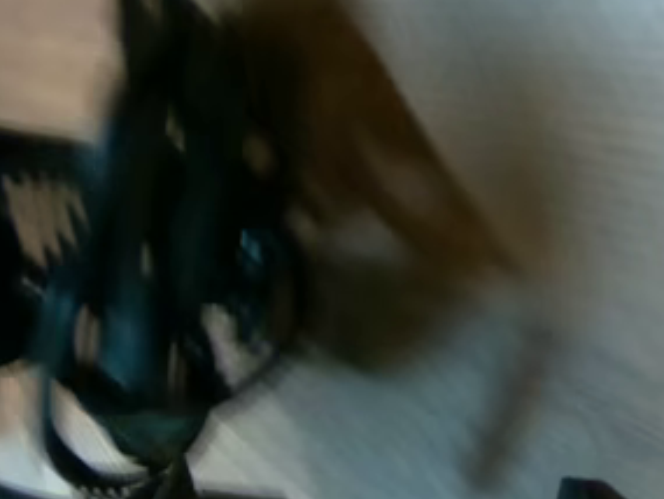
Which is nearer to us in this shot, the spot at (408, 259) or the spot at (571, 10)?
the spot at (571, 10)
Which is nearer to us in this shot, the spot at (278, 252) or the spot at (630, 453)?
the spot at (630, 453)
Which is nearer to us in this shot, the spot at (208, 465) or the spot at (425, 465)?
the spot at (425, 465)
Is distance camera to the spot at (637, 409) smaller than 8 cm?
nope
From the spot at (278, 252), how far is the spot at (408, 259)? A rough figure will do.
~5 cm
